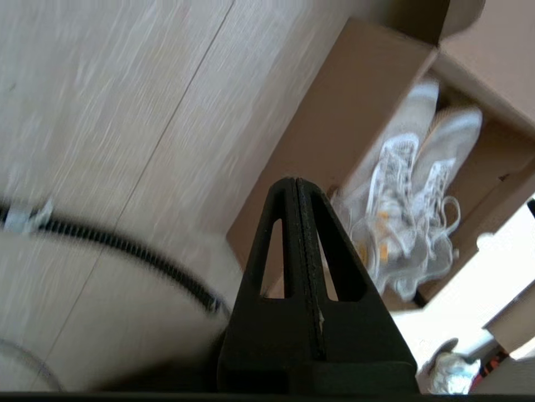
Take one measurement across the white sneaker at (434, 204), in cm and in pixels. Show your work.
Physical span ≈ 23.3 cm
Edge pixels: (418, 284), (455, 108)
Apparent span = √((455 − 418)² + (284 − 108)²) = 180 px
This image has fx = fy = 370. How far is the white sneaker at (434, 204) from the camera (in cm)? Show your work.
Distance from the camera = focal length × physical span ÷ apparent span = 370 × 23.3 ÷ 180 = 47.9 cm
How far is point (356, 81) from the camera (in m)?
0.34
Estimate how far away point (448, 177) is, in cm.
48.4
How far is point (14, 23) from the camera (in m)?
0.28
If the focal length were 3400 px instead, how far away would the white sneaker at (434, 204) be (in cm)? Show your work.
Distance from the camera = focal length × physical span ÷ apparent span = 3400 × 23.3 ÷ 180 = 440.1 cm
